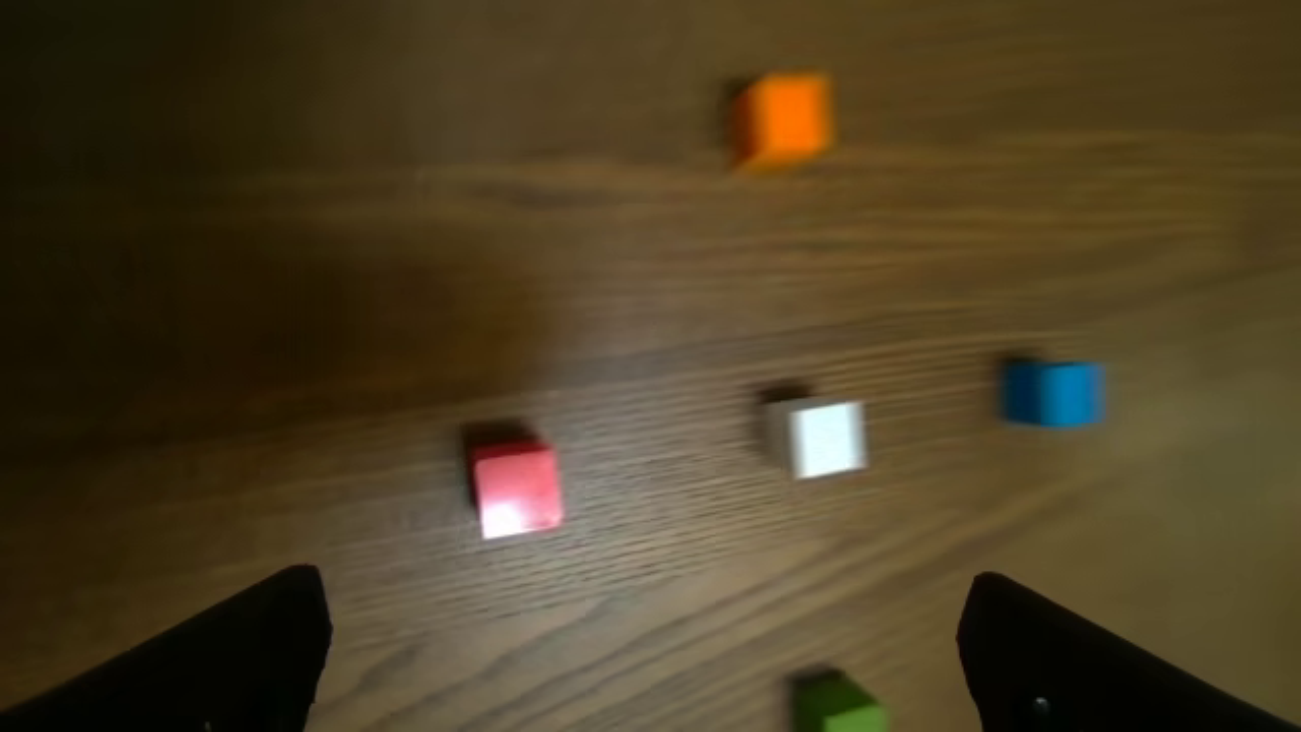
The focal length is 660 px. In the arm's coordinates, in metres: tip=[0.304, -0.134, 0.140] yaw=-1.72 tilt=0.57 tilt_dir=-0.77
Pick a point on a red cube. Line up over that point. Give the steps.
Red cube: at (517, 474)
Spot straight below the gripper: (527, 471)
Offset right in the picture ≈ -0.003 m
Offset up in the picture ≈ 0.000 m
Picture right, in the arm's axes = (cos(yaw), sin(yaw)) = (cos(-1.72), sin(-1.72)) = (-0.149, -0.989)
Picture up, in the arm's axes = (-sin(yaw), cos(yaw)) = (0.989, -0.149)
Move = offset right · picture right + offset up · picture up = -0.003 · (-0.149, -0.989) + 0.000 · (0.989, -0.149) = (0.000, 0.003) m
Target = tip + move = (0.304, -0.134) + (0.000, 0.003) = (0.304, -0.131) m
Distance to move = √(0.000² + 0.003²) = 0.003 m
Lined up to begin with (within 0.02 m)? 0.003 < 0.02, so yes
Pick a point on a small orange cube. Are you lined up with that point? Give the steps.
Small orange cube: at (783, 104)
Spot straight below the gripper: (527, 471)
Offset right in the picture ≈ 0.091 m
Offset up in the picture ≈ 0.131 m
Picture right, in the arm's axes = (cos(yaw), sin(yaw)) = (cos(-1.72), sin(-1.72)) = (-0.149, -0.989)
Picture up, in the arm's axes = (-sin(yaw), cos(yaw)) = (0.989, -0.149)
Move = offset right · picture right + offset up · picture up = 0.091 · (-0.149, -0.989) + 0.131 · (0.989, -0.149) = (0.116, -0.110) m
Target = tip + move = (0.304, -0.134) + (0.116, -0.110) = (0.420, -0.244) m
Distance to move = √(0.116² + (-0.110)²) = 0.160 m
Lined up (within 0.02 m)? 0.160 ≥ 0.02, so no
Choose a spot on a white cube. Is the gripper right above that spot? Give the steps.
White cube: at (816, 425)
Spot straight below the gripper: (527, 471)
Offset right in the picture ≈ 0.110 m
Offset up in the picture ≈ 0.014 m
Picture right, in the arm's axes = (cos(yaw), sin(yaw)) = (cos(-1.72), sin(-1.72)) = (-0.149, -0.989)
Picture up, in the arm's axes = (-sin(yaw), cos(yaw)) = (0.989, -0.149)
Move = offset right · picture right + offset up · picture up = 0.110 · (-0.149, -0.989) + 0.014 · (0.989, -0.149) = (-0.003, -0.111) m
Target = tip + move = (0.304, -0.134) + (-0.003, -0.111) = (0.301, -0.245) m
Distance to move = √((-0.003)² + (-0.111)²) = 0.111 m
Lined up (within 0.02 m)? 0.111 ≥ 0.02, so no
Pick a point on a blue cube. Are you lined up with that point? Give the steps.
Blue cube: at (1049, 389)
Spot straight below the gripper: (527, 471)
Offset right in the picture ≈ 0.220 m
Offset up in the picture ≈ 0.027 m
Picture right, in the arm's axes = (cos(yaw), sin(yaw)) = (cos(-1.72), sin(-1.72)) = (-0.149, -0.989)
Picture up, in the arm's axes = (-sin(yaw), cos(yaw)) = (0.989, -0.149)
Move = offset right · picture right + offset up · picture up = 0.220 · (-0.149, -0.989) + 0.027 · (0.989, -0.149) = (-0.006, -0.222) m
Target = tip + move = (0.304, -0.134) + (-0.006, -0.222) = (0.298, -0.356) m
Distance to move = √((-0.006)² + (-0.222)²) = 0.222 m
Lined up (within 0.02 m)? 0.222 ≥ 0.02, so no
